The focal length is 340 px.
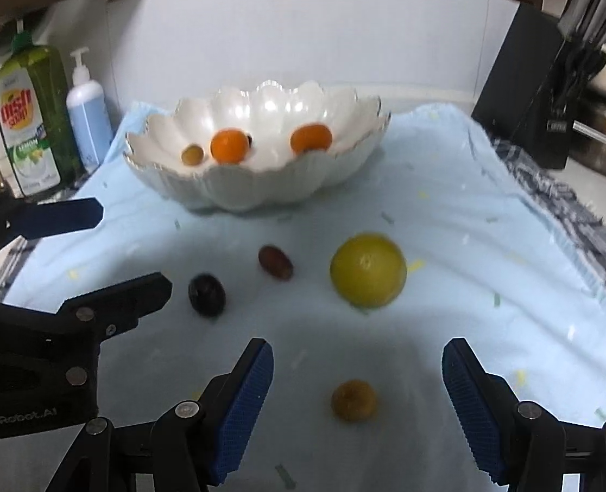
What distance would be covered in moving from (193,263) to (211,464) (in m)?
0.208

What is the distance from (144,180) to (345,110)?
0.823 ft

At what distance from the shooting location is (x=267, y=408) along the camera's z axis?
16.4 cm

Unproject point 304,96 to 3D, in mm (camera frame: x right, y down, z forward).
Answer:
(-3, -206, 432)

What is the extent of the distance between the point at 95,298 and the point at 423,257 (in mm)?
219

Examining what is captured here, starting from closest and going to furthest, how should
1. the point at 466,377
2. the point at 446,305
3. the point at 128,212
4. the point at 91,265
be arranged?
1. the point at 466,377
2. the point at 446,305
3. the point at 91,265
4. the point at 128,212

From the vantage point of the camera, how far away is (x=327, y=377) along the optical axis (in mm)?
177

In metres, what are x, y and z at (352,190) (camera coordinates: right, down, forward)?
(0.049, -0.056, 0.328)

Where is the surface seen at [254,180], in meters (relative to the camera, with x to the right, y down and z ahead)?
(-0.037, -0.049, 0.245)

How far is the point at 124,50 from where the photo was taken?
38.5cm

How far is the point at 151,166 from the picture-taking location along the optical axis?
0.795ft

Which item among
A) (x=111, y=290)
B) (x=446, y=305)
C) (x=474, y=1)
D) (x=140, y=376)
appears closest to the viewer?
(x=111, y=290)

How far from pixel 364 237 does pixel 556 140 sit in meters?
0.373

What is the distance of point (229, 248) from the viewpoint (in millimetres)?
269

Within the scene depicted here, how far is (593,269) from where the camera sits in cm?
20.4

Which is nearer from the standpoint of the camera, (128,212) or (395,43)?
(128,212)

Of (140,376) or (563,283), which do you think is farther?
(563,283)

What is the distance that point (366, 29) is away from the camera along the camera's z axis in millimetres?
416

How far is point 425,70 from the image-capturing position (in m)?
0.464

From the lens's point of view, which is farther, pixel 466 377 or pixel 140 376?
pixel 140 376

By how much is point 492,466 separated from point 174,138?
17.20 inches

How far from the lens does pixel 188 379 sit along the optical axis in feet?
0.589

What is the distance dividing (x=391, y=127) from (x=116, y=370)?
444mm
